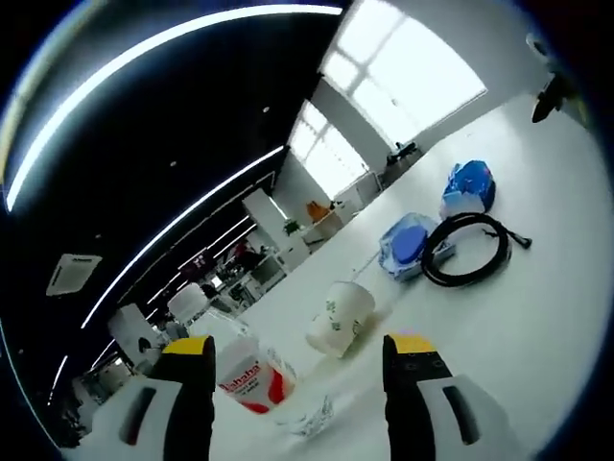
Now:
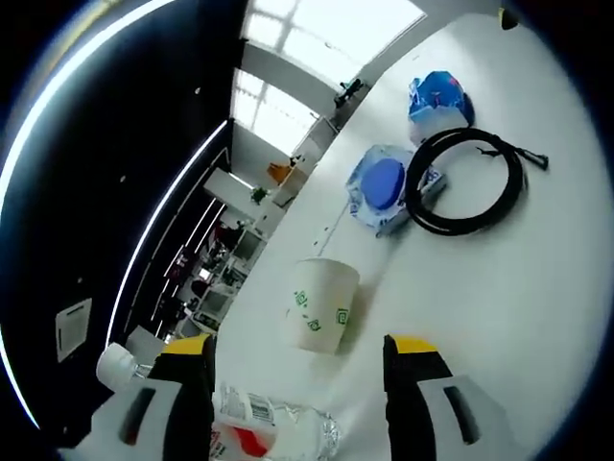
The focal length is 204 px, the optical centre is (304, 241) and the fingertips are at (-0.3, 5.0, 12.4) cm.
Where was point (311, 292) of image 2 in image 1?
[340, 303]
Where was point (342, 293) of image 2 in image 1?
[360, 312]
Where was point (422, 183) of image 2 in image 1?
[437, 249]
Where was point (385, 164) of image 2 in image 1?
[414, 230]
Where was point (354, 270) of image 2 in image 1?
[373, 299]
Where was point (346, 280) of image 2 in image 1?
[366, 304]
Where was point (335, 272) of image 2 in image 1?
[359, 295]
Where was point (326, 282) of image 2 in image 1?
[354, 299]
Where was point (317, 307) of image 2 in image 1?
[342, 314]
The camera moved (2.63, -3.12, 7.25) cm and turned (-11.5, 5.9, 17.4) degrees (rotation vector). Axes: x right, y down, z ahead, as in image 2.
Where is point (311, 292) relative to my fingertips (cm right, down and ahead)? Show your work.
In image 1: (340, 303)
Lens distortion: small
Without the rotation = (340, 303) rotated by (11.5, -5.9, -17.4) degrees = (328, 251)
Disparity in y = 251 − 292 = -41 px
Pixels from centre = 251 − 241 = 10 px
Depth = (focal length × move down − pixels from centre × move ahead) ÷ disparity = (204 × (-3.12) − 10 × 7.25) ÷ (-41) = (-636.48 − 72.5) ÷ (-41) = -708.98 ÷ (-41) = 17.3 cm
Right of the camera = (x − centre x) × depth ÷ focal length = (311 − 304) × 17.3 ÷ 204 = 0.6 cm
Down from the camera = (y − centre y) × depth ÷ focal length = (292 − 241) × 17.3 ÷ 204 = 4.3 cm
Offset = (right, down, depth) − fingertips = (0.6, 4.3, 17.3) − (-0.3, 5.0, 12.4) = (0.9, -0.7, 4.9) cm
Between the fingers? no
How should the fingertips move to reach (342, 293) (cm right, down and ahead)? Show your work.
In image 1: (360, 312)
Lens distortion: small
Without the rotation = (360, 312) rotated by (11.5, -5.9, -17.4) degrees = (348, 253)
Disparity in y = 253 − 293 = -40 px
Pixels from centre = 253 − 241 = 12 px
Depth = (focal length × move down − pixels from centre × move ahead) ÷ disparity = (204 × (-3.12) − 12 × 7.25) ÷ (-40) = (-636.48 − 87) ÷ (-40) = -723.48 ÷ (-40) = 18.1 cm
Right of the camera ≈ 3.5 cm
Down from the camera ≈ 4.8 cm
Offset = (right, down, depth) − fingertips = (3.5, 4.8, 18.1) − (-0.3, 5.0, 12.4) = (3.8, -0.2, 5.7) cm
Between the fingers? no
